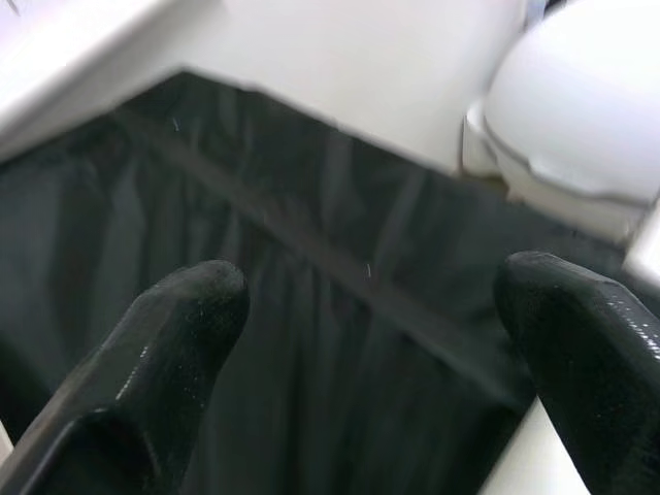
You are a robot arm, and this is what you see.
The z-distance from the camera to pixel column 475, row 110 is ninety-six centimetres.
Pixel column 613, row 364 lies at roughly six centimetres from the camera.
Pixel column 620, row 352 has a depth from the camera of six centimetres.
